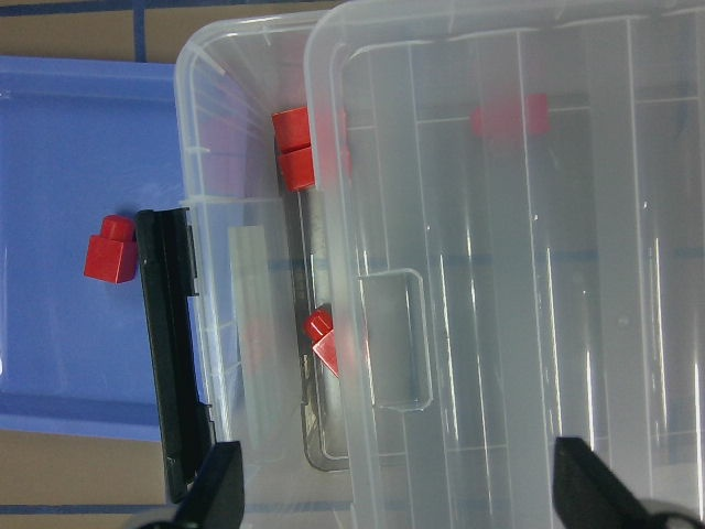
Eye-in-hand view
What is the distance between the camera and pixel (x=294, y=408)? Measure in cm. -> 45.8
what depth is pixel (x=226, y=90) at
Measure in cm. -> 33.4
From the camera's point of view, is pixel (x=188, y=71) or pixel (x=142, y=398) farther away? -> pixel (x=142, y=398)
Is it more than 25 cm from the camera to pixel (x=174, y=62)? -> yes
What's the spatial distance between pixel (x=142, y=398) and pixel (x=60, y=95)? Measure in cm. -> 28.8
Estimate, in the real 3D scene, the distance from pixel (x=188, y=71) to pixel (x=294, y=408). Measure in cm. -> 29.3
